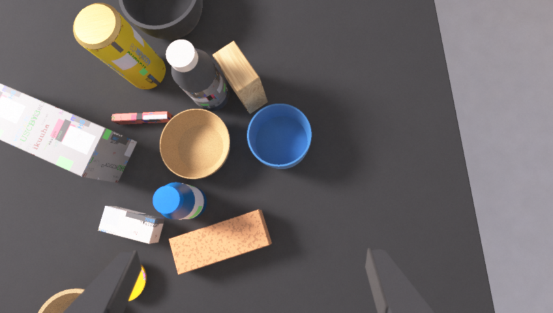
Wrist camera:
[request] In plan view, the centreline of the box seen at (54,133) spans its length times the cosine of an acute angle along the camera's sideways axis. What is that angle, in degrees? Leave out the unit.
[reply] 23
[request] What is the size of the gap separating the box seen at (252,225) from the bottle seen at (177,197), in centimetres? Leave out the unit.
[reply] 1.7
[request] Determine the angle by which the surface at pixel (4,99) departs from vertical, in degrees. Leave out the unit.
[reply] 90
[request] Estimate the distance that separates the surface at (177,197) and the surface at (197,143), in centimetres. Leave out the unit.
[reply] 11.2
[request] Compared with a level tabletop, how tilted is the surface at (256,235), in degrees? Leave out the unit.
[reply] 0
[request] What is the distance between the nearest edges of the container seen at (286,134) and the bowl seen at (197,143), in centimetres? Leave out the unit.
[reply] 2.5
